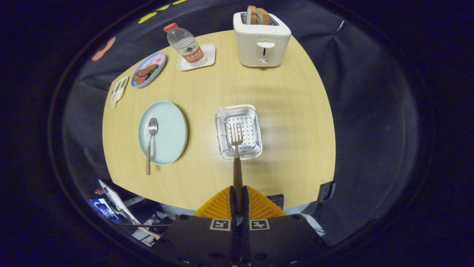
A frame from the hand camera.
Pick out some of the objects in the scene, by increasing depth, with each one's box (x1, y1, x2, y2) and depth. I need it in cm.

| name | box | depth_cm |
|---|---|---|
| white square plate | [177, 43, 216, 71] | 30.3 |
| spoon | [146, 118, 157, 175] | 30.6 |
| light green plate | [138, 101, 187, 165] | 31.1 |

